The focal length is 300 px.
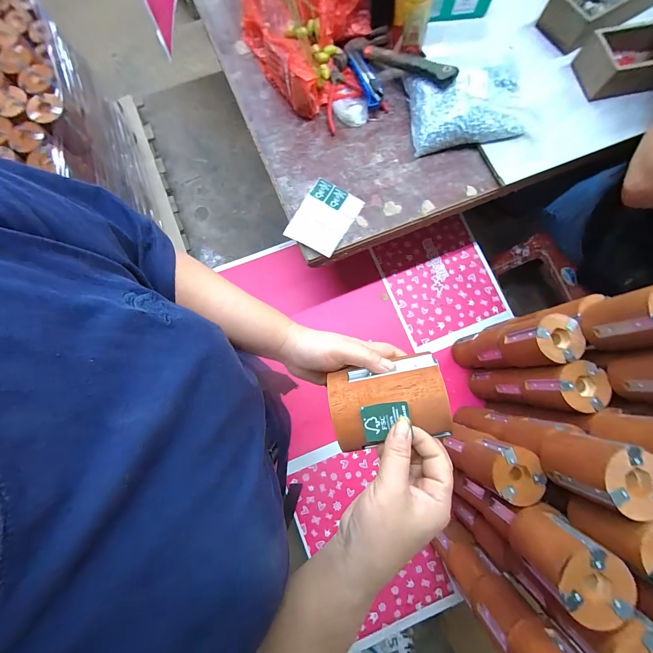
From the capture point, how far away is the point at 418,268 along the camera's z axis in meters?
0.809

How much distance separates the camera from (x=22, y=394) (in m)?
0.120

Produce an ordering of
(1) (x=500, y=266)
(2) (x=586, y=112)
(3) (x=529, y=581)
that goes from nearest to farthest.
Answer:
(3) (x=529, y=581) < (2) (x=586, y=112) < (1) (x=500, y=266)

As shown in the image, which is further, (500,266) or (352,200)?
(500,266)

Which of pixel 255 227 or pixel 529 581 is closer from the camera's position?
pixel 529 581

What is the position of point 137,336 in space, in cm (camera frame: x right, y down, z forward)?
(-10.7, 0.6, 17.1)

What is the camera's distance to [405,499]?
205mm

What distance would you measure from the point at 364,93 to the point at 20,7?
3.590 feet

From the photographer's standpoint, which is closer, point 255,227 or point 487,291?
point 487,291

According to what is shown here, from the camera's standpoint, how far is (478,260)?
0.820m

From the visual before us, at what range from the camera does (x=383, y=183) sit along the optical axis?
23.46 inches

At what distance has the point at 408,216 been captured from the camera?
579 mm

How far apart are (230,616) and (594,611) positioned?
0.405 meters

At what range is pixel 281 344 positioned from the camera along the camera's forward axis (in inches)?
11.54

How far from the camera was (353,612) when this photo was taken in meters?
0.193

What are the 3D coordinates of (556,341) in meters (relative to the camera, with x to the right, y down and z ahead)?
(0.373, 0.024, 0.490)

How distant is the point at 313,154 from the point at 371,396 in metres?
0.539

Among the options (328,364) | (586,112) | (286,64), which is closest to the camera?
(328,364)

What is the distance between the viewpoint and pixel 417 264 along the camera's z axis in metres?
0.814

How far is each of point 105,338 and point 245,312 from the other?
0.478 ft

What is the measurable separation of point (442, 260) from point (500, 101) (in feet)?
1.139

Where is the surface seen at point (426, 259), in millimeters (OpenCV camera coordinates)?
(273, -182, 822)

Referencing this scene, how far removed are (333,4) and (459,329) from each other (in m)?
0.741
